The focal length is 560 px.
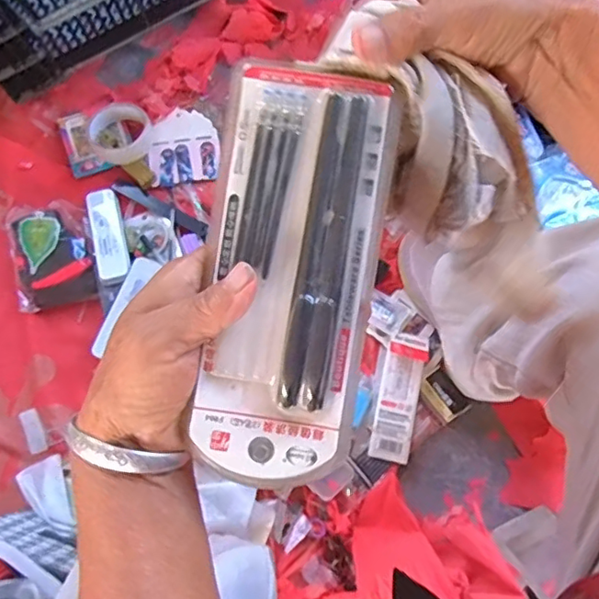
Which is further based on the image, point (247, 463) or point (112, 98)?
point (112, 98)

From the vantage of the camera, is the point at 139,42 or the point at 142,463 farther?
the point at 139,42

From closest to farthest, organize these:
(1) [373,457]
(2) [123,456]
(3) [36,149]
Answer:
(2) [123,456] → (1) [373,457] → (3) [36,149]

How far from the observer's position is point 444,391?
2.406 feet

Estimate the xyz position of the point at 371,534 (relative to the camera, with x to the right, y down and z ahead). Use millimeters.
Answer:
(87, 282, 673)

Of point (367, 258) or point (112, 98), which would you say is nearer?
point (367, 258)

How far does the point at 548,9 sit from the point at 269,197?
0.508 feet

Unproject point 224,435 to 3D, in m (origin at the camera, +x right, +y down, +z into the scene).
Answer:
(-0.034, 0.062, 0.257)

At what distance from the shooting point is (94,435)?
250 millimetres

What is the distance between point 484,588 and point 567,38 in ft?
1.892

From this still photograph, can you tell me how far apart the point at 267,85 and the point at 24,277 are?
1.978ft

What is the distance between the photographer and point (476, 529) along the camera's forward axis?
646 mm

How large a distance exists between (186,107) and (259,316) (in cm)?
64.0

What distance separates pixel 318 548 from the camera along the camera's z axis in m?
0.684

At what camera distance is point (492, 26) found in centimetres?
25.2

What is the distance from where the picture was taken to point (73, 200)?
0.781 metres

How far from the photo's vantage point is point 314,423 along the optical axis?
0.257 meters

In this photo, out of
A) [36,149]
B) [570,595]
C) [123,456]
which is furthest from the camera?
[36,149]

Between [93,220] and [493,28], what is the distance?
631mm

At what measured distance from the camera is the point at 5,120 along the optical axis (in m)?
0.802

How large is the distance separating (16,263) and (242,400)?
60.5 cm

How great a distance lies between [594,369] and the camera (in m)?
0.375

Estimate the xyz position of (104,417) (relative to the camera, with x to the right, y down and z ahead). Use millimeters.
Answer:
(-85, 51, 244)
